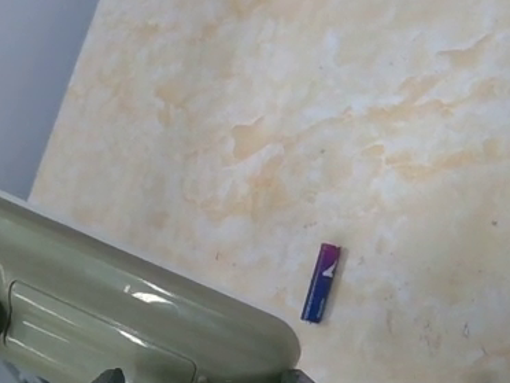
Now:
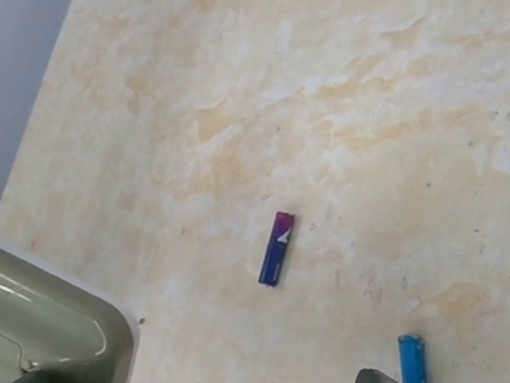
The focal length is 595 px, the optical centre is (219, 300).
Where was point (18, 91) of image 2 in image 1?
[43, 96]
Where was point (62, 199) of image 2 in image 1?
[88, 213]
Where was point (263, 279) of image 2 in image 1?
[307, 315]
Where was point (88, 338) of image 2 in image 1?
moved
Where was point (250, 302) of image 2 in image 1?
hidden
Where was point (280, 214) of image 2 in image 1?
[325, 246]
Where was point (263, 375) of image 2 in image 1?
out of view
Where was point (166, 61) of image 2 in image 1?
[199, 71]
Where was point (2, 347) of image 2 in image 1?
moved
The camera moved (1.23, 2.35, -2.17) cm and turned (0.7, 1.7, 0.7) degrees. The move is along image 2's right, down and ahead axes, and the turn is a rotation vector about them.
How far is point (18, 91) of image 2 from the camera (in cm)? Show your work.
Same point in image 1: (43, 96)
Lens distortion: small
Without the rotation = (43, 96) rotated by (-0.7, -1.7, -0.7) degrees = (22, 105)
Shift in y = 105 − 91 = 14 px
Pixels from centre = 105 − 300 = -195 px
Depth = (focal length × move down − pixels from centre × move ahead) ÷ shift = (595 × 2.35 − (-195) × (-2.17)) ÷ 14 = (1398.25 − 423.15) ÷ 14 = 975.1 ÷ 14 = 69.7 cm
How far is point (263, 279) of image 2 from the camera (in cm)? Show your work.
Same point in image 1: (307, 315)
Lens distortion: small
Without the rotation = (307, 315) rotated by (-0.7, -1.7, -0.7) degrees = (289, 321)
Shift in y = 321 − 279 = 42 px
Pixels from centre = 321 − 300 = 21 px
Depth = (focal length × move down − pixels from centre × move ahead) ÷ shift = (595 × 2.35 − 21 × (-2.17)) ÷ 42 = (1398.25 − (-45.57)) ÷ 42 = 1443.82 ÷ 42 = 34.4 cm
